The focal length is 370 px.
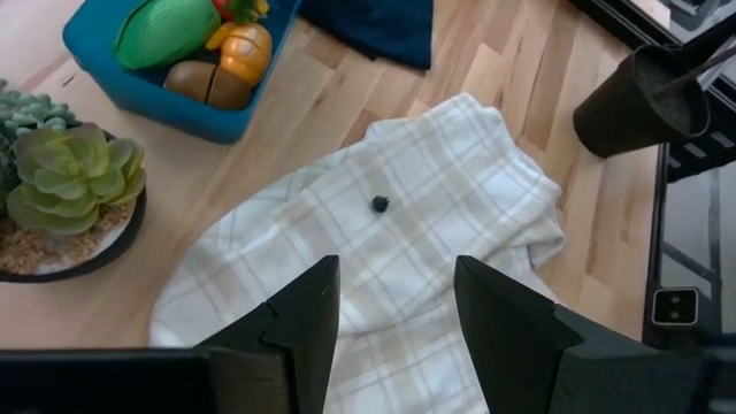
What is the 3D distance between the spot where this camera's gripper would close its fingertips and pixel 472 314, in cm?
2.4

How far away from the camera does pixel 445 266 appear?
0.342m

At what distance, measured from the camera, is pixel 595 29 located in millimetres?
593

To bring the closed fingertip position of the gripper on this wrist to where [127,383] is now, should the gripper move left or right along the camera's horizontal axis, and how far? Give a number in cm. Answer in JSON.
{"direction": "left", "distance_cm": 3.3}

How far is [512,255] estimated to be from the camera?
0.377 m

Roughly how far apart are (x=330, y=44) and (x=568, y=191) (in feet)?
1.085

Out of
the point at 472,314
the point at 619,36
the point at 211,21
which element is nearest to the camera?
the point at 472,314

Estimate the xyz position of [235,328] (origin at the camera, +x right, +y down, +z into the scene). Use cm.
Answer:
(-2.3, 2.0, 6.3)

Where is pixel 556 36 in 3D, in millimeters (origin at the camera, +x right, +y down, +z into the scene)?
(276, -259, 548)

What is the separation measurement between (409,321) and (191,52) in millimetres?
293

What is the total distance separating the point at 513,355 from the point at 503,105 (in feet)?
1.444

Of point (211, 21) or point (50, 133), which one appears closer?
point (50, 133)

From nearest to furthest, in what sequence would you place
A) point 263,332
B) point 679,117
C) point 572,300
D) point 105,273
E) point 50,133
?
point 263,332, point 50,133, point 105,273, point 572,300, point 679,117

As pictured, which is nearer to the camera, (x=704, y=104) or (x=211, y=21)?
(x=211, y=21)

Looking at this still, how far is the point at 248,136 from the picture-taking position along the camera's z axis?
0.332 meters

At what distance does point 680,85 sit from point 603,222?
174 millimetres

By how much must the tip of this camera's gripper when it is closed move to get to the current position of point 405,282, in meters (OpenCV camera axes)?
(0.020, 0.042, 0.207)

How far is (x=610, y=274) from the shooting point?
43.7 centimetres

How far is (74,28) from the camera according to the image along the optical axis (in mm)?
245

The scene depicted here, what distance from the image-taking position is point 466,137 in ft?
1.297

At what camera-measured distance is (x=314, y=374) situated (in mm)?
75

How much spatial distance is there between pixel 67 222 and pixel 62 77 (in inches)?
6.43

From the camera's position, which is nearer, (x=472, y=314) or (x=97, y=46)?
(x=472, y=314)

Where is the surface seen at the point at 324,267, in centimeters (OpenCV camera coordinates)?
(-1.2, 1.5, 9.5)

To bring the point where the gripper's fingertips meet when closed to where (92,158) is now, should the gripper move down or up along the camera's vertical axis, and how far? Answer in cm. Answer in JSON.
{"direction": "up", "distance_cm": 4.9}

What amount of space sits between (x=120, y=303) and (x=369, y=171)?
214mm

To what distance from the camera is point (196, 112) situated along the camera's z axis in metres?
0.264
